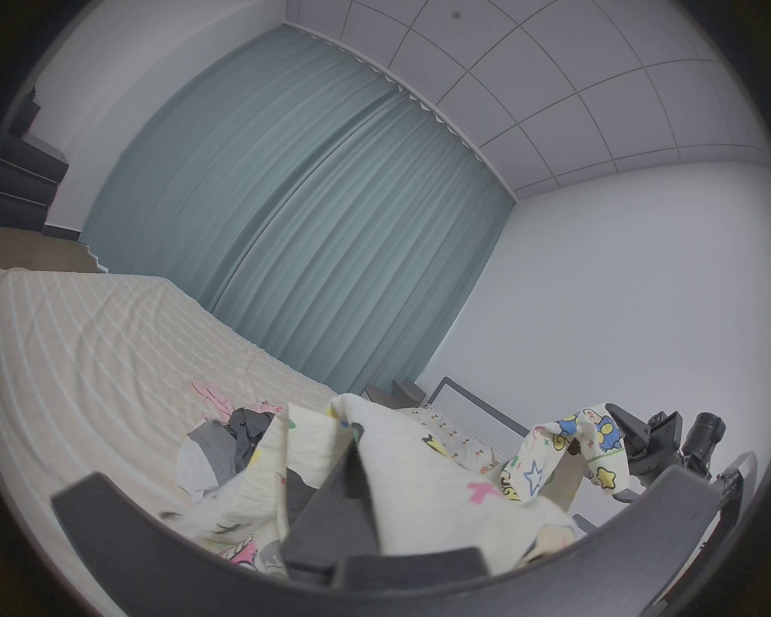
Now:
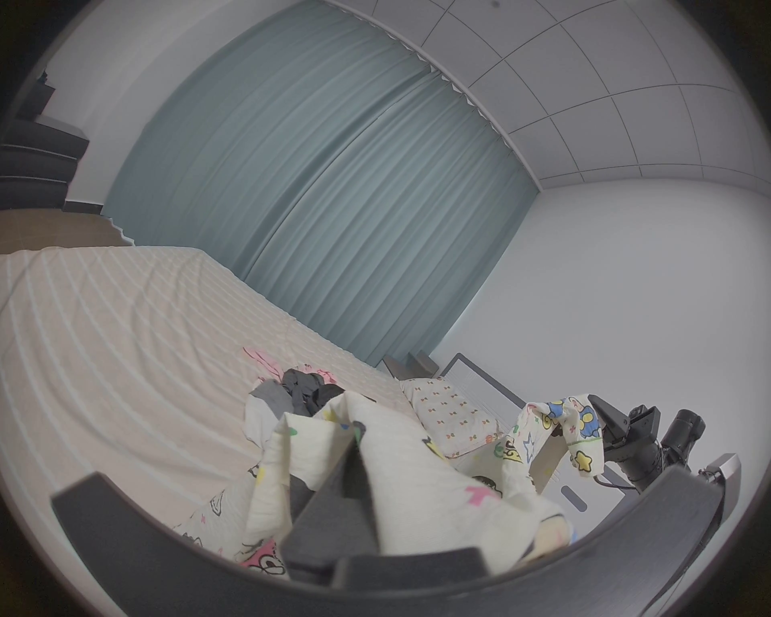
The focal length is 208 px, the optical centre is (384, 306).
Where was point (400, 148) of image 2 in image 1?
[369, 168]
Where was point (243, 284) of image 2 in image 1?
[208, 314]
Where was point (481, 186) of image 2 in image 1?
[455, 201]
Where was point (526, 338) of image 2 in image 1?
[516, 354]
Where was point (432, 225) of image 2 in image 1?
[407, 245]
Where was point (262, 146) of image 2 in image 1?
[230, 171]
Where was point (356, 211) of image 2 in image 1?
[326, 234]
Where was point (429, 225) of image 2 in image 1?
[403, 244]
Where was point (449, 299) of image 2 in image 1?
[432, 320]
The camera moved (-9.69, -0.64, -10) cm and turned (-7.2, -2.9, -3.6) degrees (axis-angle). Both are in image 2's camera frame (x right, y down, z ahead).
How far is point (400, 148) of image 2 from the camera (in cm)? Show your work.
Match in image 1: (369, 168)
Lens distortion: too large to triangulate
Depth ≈ 138.7 cm
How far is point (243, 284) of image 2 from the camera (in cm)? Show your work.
Match in image 1: (208, 314)
Lens distortion: too large to triangulate
Depth ≈ 111.8 cm
